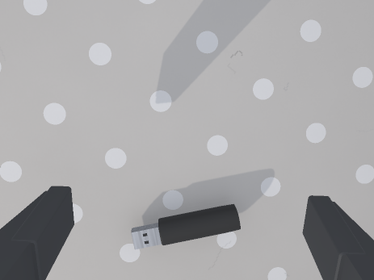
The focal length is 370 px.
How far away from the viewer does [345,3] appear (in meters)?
0.157

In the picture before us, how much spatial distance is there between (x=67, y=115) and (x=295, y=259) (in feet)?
0.411

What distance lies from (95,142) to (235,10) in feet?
0.270

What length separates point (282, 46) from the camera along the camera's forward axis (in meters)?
0.159

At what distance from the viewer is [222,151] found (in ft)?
0.546

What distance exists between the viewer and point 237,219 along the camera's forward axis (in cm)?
16.0

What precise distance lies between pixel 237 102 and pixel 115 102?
0.053 metres

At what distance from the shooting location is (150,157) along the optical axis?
16.5 cm

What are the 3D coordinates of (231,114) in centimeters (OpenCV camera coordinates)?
(2.0, -1.1, 16.3)

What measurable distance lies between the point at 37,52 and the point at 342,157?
0.142 metres

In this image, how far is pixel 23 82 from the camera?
0.505ft

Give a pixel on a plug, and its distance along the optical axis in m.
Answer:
[187,227], 0.159 m

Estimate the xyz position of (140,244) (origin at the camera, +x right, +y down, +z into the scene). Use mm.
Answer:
(-20, 45, 162)

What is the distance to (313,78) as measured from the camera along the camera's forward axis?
0.163 meters

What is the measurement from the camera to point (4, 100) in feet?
0.508
